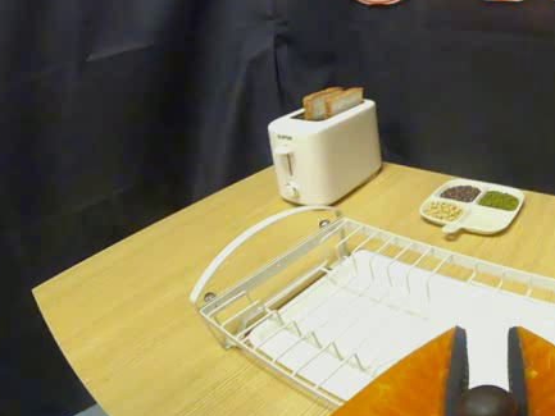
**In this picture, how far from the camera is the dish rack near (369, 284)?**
around 49.6 centimeters

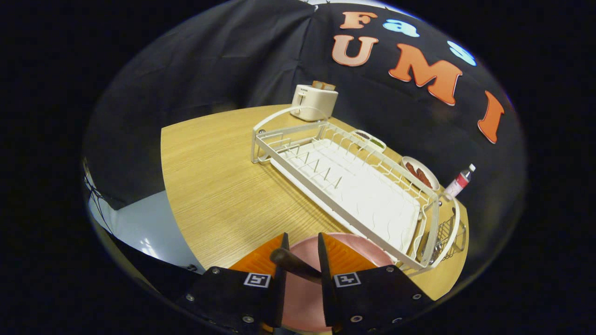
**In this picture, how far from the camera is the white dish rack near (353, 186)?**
around 31.9 centimeters

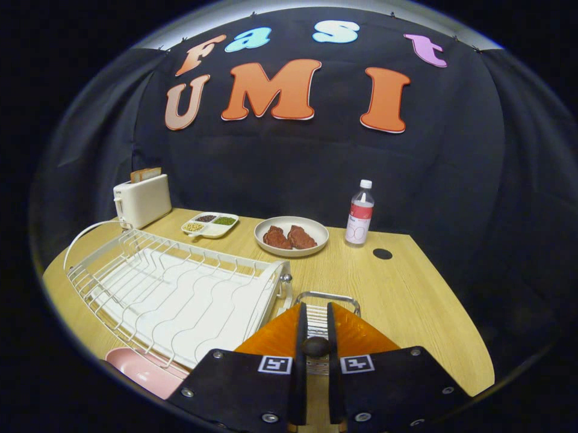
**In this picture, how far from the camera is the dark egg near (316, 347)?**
around 7.3 centimeters

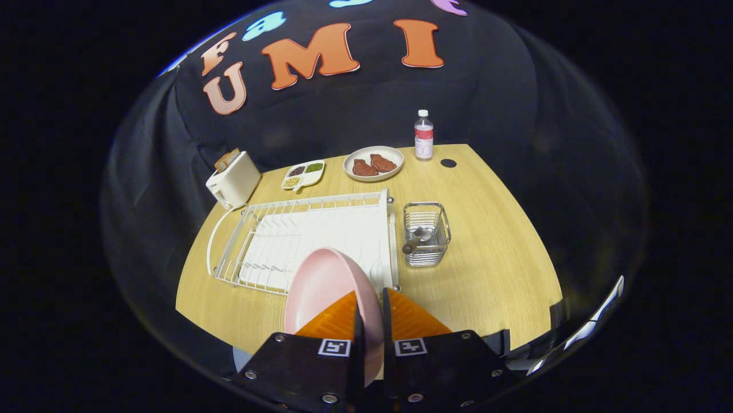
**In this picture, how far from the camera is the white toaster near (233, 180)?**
around 47.7 centimeters

